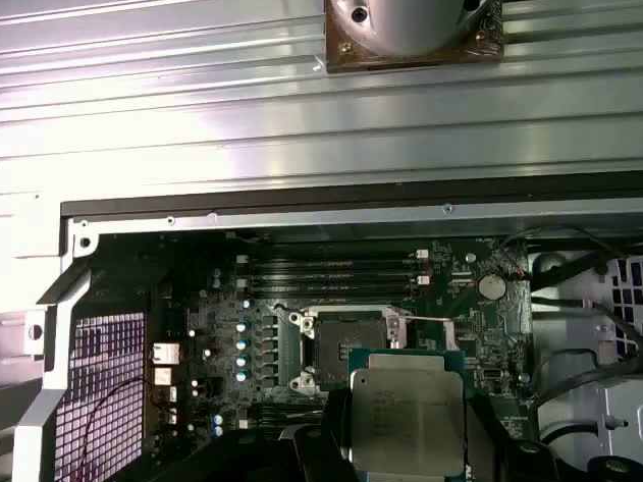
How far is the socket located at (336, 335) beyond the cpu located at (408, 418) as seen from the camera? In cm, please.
19
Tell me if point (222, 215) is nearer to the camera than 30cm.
yes
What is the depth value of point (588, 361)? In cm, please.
31
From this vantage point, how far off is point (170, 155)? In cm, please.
40
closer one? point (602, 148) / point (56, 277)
point (56, 277)
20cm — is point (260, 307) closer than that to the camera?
no
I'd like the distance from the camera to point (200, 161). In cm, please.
39
